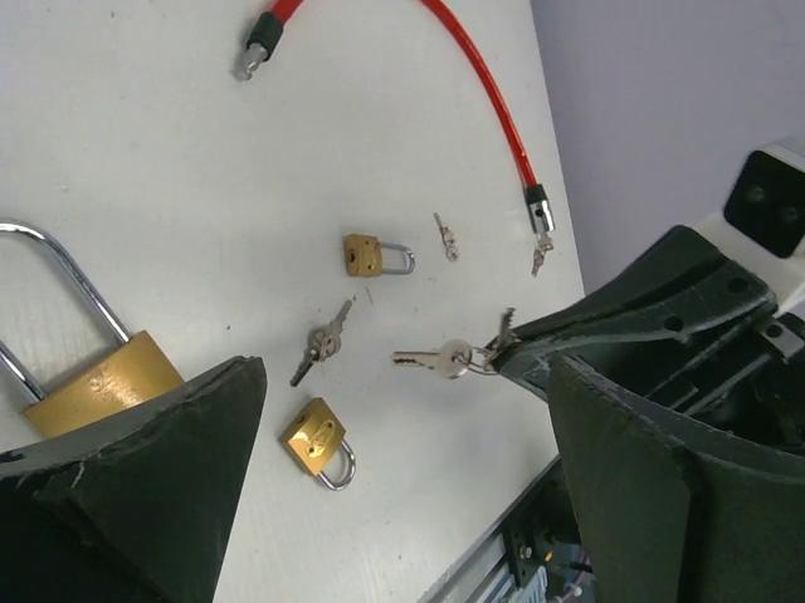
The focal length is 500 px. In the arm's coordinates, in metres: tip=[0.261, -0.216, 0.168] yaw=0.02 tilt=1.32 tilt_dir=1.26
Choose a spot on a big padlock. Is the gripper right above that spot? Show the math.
Big padlock: at (138, 373)
Going straight down, the gripper lands at: (160, 394)
Error right in the image ≈ -0.019 m
Error up in the image ≈ 0.006 m
Image right, in the arm's axes = (cos(yaw), sin(yaw)) = (cos(0.02), sin(0.02)) = (1.000, 0.020)
Image up, in the arm's axes = (-sin(yaw), cos(yaw)) = (-0.020, 1.000)
Move = error right × image right + error up × image up = -0.019 × (1.000, 0.020) + 0.006 × (-0.020, 1.000) = (-0.019, 0.006) m
Goal = tip + move = (0.261, -0.216) + (-0.019, 0.006) = (0.242, -0.210) m
Length of the move = √((-0.019)² + 0.006²) = 0.01992 m
Lined up (within 0.02 m)? 0.01992 < 0.02, so yes
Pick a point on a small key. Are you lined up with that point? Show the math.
Small key: at (450, 361)
Going straight down, the gripper lands at: (160, 394)
Error right in the image ≈ 0.062 m
Error up in the image ≈ 0.013 m
Image right, in the arm's axes = (cos(yaw), sin(yaw)) = (cos(0.02), sin(0.02)) = (1.000, 0.020)
Image up, in the arm's axes = (-sin(yaw), cos(yaw)) = (-0.020, 1.000)
Move = error right × image right + error up × image up = 0.062 × (1.000, 0.020) + 0.013 × (-0.020, 1.000) = (0.062, 0.014) m
Goal = tip + move = (0.261, -0.216) + (0.062, 0.014) = (0.323, -0.202) m
Length of the move = √(0.062² + 0.014²) = 0.064 m
Lined up (within 0.02 m)? 0.064 ≥ 0.02, so no
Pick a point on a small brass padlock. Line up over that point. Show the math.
Small brass padlock: at (311, 439)
Going straight down, the gripper lands at: (160, 394)
Error right in the image ≈ 0.089 m
Error up in the image ≈ -0.019 m
Image right, in the arm's axes = (cos(yaw), sin(yaw)) = (cos(0.02), sin(0.02)) = (1.000, 0.020)
Image up, in the arm's axes = (-sin(yaw), cos(yaw)) = (-0.020, 1.000)
Move = error right × image right + error up × image up = 0.089 × (1.000, 0.020) + (-0.019) × (-0.020, 1.000) = (0.089, -0.017) m
Goal = tip + move = (0.261, -0.216) + (0.089, -0.017) = (0.350, -0.233) m
Length of the move = √(0.089² + (-0.017)²) = 0.091 m
Lined up before moving (within 0.02 m)? 0.091 ≥ 0.02, so no
